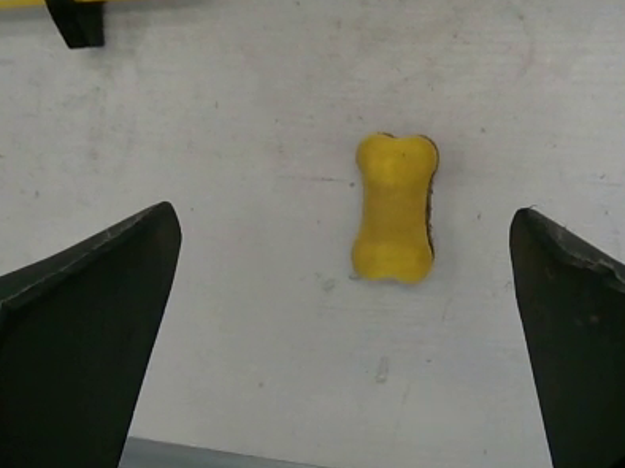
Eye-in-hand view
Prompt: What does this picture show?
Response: A yellow bone-shaped object lies on a pale, marked surface between two dark gripper fingers, with part of a yellow and black item at the top left.

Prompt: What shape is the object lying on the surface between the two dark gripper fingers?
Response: It is shaped like a bone, with a narrower middle and two rounded lobes at each end.

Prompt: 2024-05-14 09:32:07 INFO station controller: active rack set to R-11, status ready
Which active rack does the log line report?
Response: Rack R-11

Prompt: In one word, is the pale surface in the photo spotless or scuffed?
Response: Scuffed

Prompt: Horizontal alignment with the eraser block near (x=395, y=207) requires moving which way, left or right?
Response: right

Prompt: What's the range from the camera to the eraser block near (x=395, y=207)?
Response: 0.305 m

